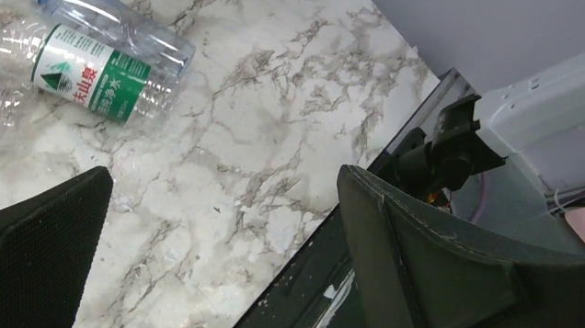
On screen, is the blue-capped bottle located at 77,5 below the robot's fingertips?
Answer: nope
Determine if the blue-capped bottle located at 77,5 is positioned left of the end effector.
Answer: yep
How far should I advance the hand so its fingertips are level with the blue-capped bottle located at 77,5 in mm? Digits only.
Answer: 260
